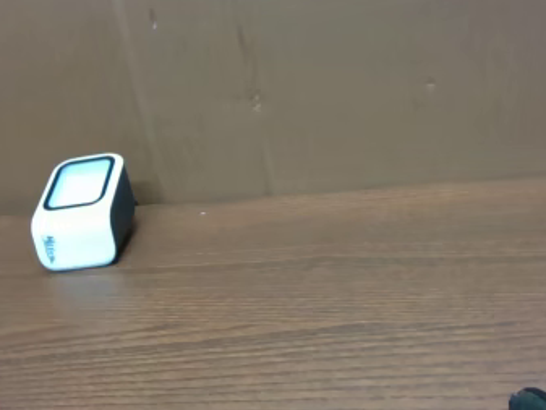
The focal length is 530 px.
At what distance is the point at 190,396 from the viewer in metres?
0.36

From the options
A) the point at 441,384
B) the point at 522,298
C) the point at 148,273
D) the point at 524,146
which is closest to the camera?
the point at 441,384

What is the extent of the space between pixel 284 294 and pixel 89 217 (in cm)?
22.8

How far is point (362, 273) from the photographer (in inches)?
18.49

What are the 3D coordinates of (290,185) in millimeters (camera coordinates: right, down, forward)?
(22, -24, 660)

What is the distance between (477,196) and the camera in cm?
57.3

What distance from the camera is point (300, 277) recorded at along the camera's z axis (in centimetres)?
48.0

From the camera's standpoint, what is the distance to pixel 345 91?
596mm

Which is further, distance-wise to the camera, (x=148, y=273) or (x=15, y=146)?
(x=15, y=146)

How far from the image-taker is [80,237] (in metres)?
0.55

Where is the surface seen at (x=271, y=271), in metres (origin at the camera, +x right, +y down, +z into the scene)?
(-0.002, 0.063, 0.498)

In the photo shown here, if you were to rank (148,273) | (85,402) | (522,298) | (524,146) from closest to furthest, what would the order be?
(85,402) < (522,298) < (148,273) < (524,146)

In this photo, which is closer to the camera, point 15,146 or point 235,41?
point 235,41

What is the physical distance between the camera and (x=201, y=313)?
45.3 centimetres

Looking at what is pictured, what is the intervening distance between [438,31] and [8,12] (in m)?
0.50

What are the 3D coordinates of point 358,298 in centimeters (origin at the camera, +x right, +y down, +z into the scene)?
(7.0, 7.8, 43.4)

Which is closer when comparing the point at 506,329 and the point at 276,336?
the point at 506,329

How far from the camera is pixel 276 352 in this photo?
1.278ft

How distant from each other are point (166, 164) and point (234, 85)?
143mm

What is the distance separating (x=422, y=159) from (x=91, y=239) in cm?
38.0

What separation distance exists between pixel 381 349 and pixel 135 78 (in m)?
0.44

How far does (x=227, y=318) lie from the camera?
0.44 m

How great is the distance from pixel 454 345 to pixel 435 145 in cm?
29.6
